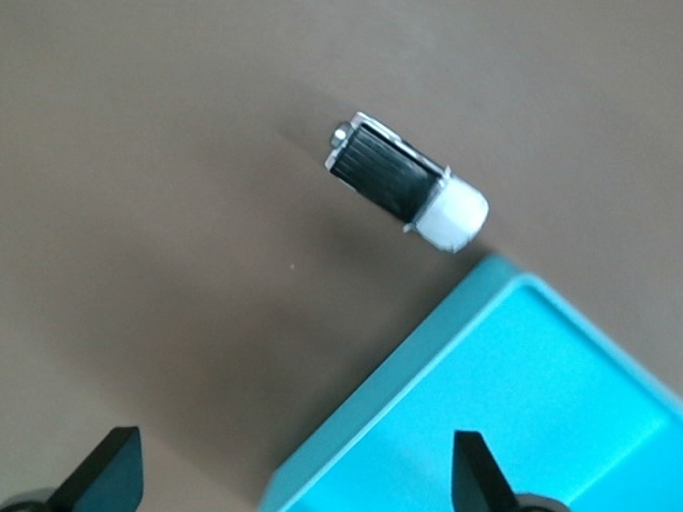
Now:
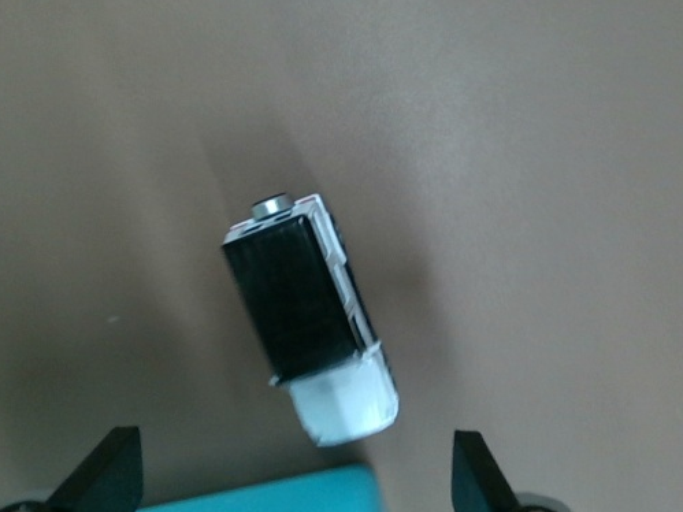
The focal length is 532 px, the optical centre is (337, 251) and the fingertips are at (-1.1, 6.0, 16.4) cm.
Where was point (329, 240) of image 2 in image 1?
[382, 130]
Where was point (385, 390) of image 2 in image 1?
[470, 193]
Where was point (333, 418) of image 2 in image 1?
[453, 230]
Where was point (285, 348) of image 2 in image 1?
[398, 204]
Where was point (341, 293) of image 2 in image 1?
[409, 149]
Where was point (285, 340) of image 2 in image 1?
[395, 199]
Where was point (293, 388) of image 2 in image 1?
[418, 226]
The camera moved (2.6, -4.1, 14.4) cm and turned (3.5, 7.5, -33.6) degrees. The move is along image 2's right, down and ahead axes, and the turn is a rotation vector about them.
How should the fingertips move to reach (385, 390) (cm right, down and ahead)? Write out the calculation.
Match in image 1: (470, 193)
Lens distortion: small
Corrected for the turn = (470, 193) rotated by (-3.5, -7.5, 33.6) degrees = (402, 286)
Disparity in y = 286 - 390 = -104 px
Pixels from centre = 286 - 251 = 35 px
Depth = (focal length · move down - pixels from centre · move ahead) / disparity = (532 · (-4.1) - 35 · 14.4) / (-104) = (-2181.2 - 504) / (-104) = -2685.2 / (-104) = 25.8 cm
Right of the camera = (x - centre x) · depth / focal length = (385 - 337) · 25.8 / 532 = 2.3 cm
Down from the camera = (y - centre y) · depth / focal length = (390 - 251) · 25.8 / 532 = 6.7 cm
Offset = (right, down, depth) - fingertips = (2.3, 6.7, 25.8) - (-1.1, 6.0, 16.4) = (3.4, 0.7, 9.4) cm
Would closing now pinch that exact spot? no
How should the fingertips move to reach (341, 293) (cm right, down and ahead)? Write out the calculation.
Match in image 1: (409, 149)
Lens distortion: small
Corrected for the turn = (409, 149) rotated by (-3.5, -7.5, 33.6) degrees = (377, 218)
Disparity in y = 218 - 293 = -75 px
Pixels from centre = 218 - 251 = -33 px
Depth = (focal length · move down - pixels from centre · move ahead) / disparity = (532 · (-4.1) - (-33) · 14.4) / (-75) = (-2181.2 - (-475.2)) / (-75) = -1706 / (-75) = 22.7 cm
Right of the camera = (x - centre x) · depth / focal length = (341 - 337) · 22.7 / 532 = 0.2 cm
Down from the camera = (y - centre y) · depth / focal length = (293 - 251) · 22.7 / 532 = 1.8 cm
Offset = (right, down, depth) - fingertips = (0.2, 1.8, 22.7) - (-1.1, 6.0, 16.4) = (1.3, -4.2, 6.3) cm
Would closing now pinch that exact spot? no
